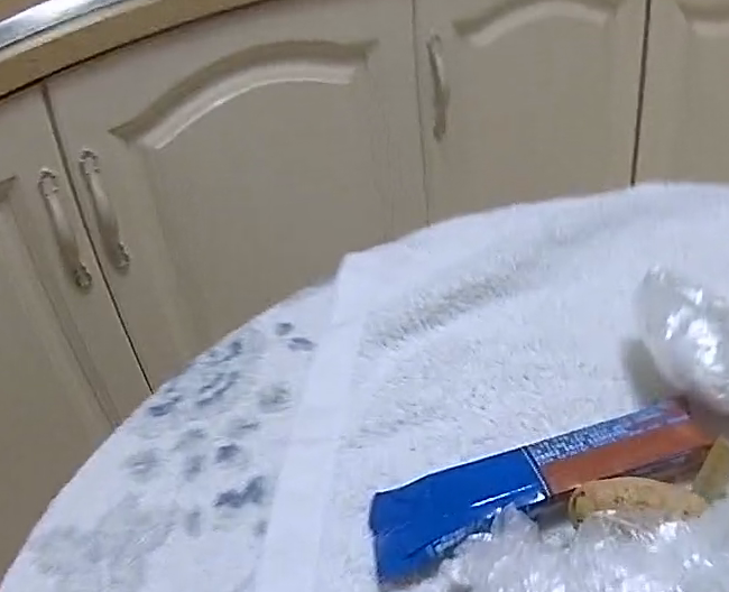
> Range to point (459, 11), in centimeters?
~85.2 centimetres
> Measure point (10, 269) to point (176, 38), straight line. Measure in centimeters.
~28.2 centimetres
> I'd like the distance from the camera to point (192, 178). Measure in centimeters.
~77.5 centimetres
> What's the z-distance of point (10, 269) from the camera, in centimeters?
~69.3 centimetres
